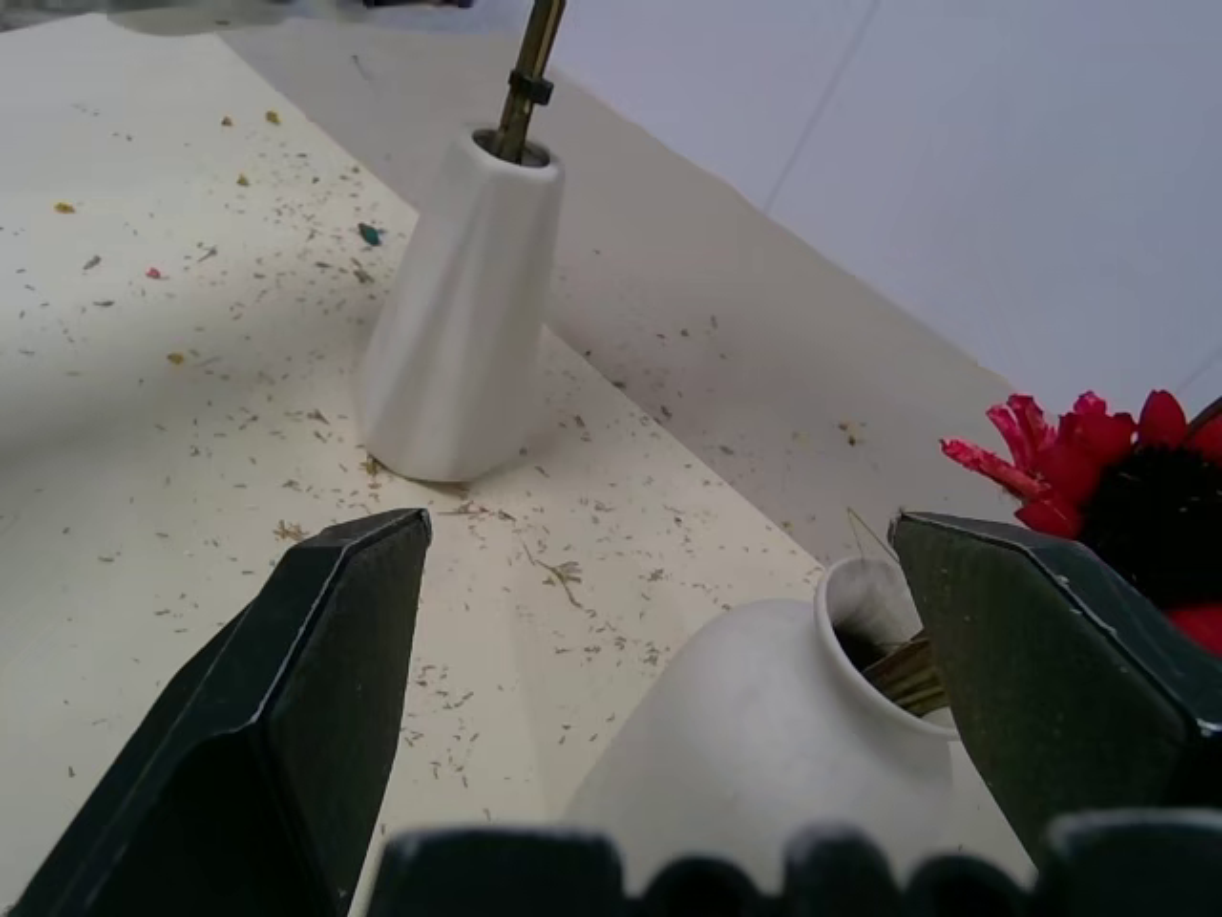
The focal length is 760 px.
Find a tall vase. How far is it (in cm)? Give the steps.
Pixel: (447, 371)
Edges: (432, 481), (483, 131)
Span in pixels = √((483 − 432)² + (481 − 131)²) = 354 px
Actual span ≈ 14.1 cm
Distance = focal length × actual span ÷ span in pixels = 760 × 14.1 ÷ 354 = 30.3 cm
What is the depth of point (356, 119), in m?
0.578
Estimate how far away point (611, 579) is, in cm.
33.1
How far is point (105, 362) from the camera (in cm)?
31.5
